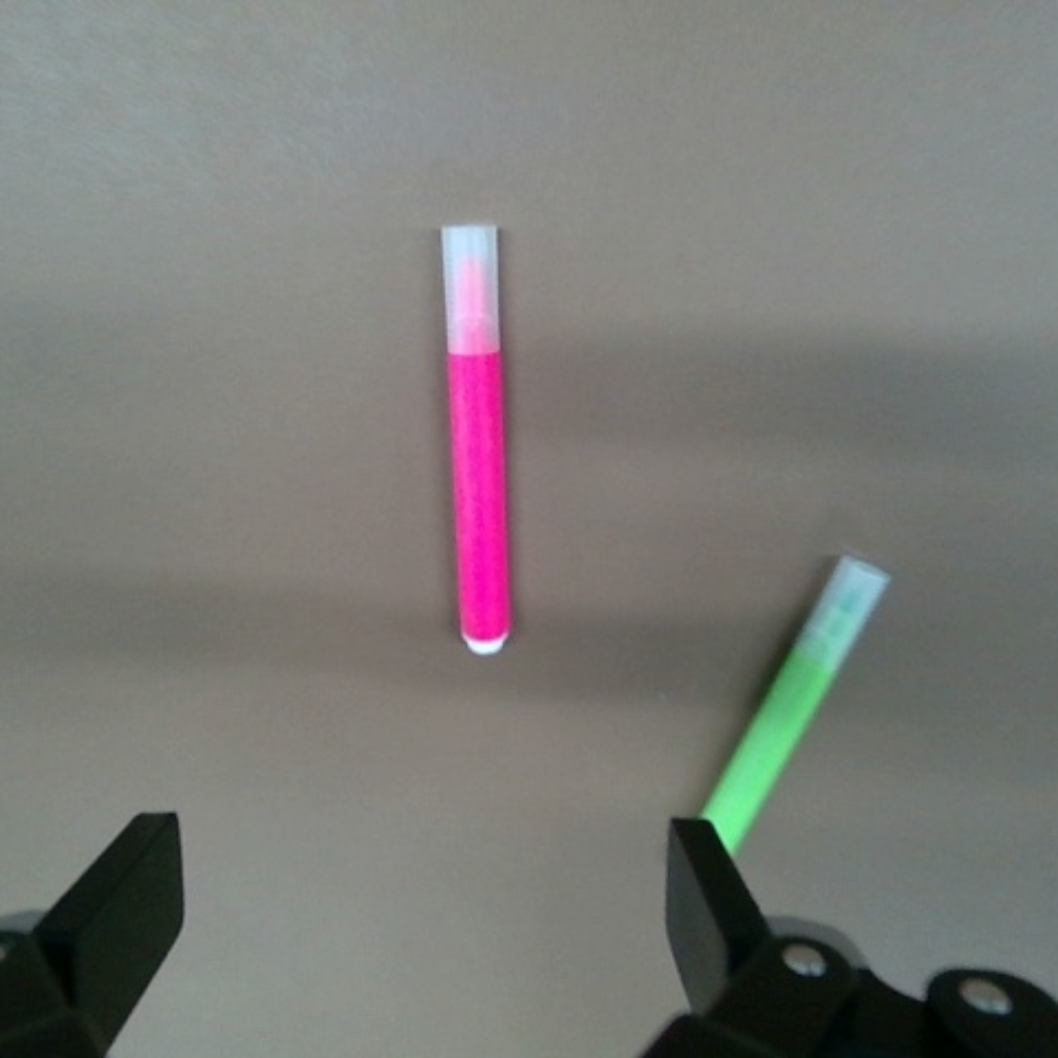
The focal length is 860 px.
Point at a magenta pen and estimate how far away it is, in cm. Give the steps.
Pixel: (479, 461)
Edge pixels: (469, 225), (484, 653)
Span in the image = √((484 - 469)² + (653 - 225)²) = 428 px
Physical span ≈ 13.1 cm
Distance from the camera = focal length × physical span / span in the image = 860 × 13.1 / 428 = 26.3 cm
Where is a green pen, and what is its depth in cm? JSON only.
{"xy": [792, 710], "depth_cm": 28.4}
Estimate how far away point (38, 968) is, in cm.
10.5
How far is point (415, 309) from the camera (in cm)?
25.4
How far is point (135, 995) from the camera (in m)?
0.132
